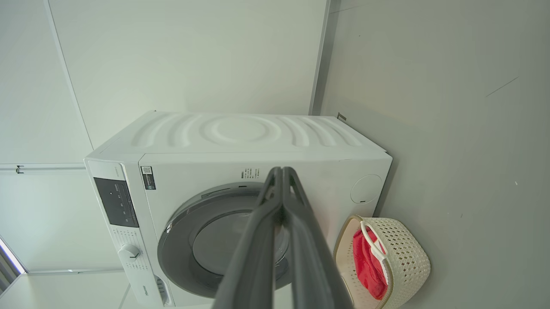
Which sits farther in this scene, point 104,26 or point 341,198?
point 104,26

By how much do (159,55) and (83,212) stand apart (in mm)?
1003

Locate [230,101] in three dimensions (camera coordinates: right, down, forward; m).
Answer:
(-0.227, -0.371, 1.103)

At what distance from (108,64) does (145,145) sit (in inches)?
26.79

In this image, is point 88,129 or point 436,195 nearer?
point 436,195

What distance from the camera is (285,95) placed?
1140mm

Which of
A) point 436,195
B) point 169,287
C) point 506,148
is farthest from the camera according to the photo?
point 169,287

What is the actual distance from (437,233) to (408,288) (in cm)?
15.7

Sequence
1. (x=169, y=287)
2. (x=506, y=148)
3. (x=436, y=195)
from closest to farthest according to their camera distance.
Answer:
(x=506, y=148)
(x=436, y=195)
(x=169, y=287)

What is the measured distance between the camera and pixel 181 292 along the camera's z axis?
706 millimetres

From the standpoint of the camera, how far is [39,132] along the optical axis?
0.975 metres

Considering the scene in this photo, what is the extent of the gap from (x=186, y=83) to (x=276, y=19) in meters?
0.533

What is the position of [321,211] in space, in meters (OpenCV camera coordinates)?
(0.147, 0.124, 0.647)

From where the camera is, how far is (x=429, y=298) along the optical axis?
516 millimetres

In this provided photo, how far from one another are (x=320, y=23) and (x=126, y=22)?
870 mm

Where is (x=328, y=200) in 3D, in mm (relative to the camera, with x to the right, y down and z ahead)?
(167, 87, 637)

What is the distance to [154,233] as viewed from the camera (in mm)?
593

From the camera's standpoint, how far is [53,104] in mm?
938

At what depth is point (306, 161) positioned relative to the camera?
549 millimetres

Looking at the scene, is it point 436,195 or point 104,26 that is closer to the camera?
point 436,195

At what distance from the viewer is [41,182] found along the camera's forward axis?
3.528 ft

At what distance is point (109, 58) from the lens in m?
0.911

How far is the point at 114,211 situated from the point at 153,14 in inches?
33.04
